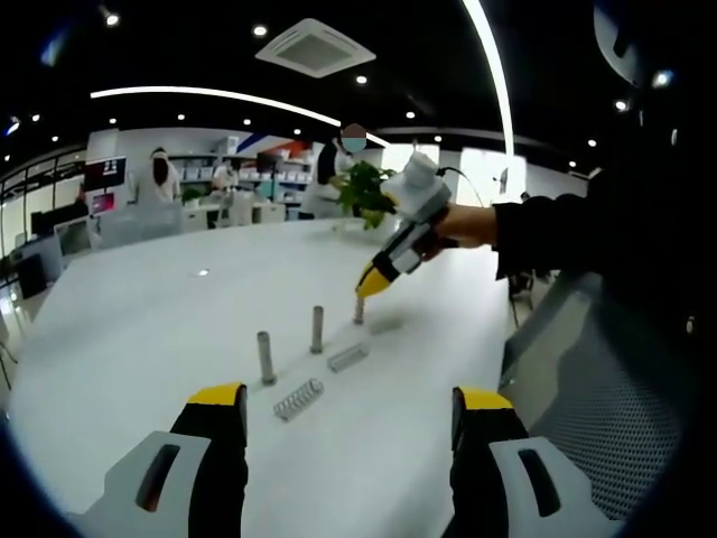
Prompt: Tell me how far into the scene point column 418, row 332 sits, measured from the camera.
Response: 13.3 inches

Prompt: What's the depth to point column 255, row 214?
Response: 119.3 inches

Prompt: Point column 547, row 188 vs point column 372, row 272: how much deeper into the scene is the first?
Response: 118.0 inches

Prompt: Give me the direct distance from point column 372, row 272 to point column 476, row 277.
Response: 18.7 inches

Prompt: how much further is point column 324, row 117 than point column 476, row 277 from the cam
Response: 132.2 inches

Prompt: Is it more than 11 inches from the camera to point column 453, row 314?
Response: yes

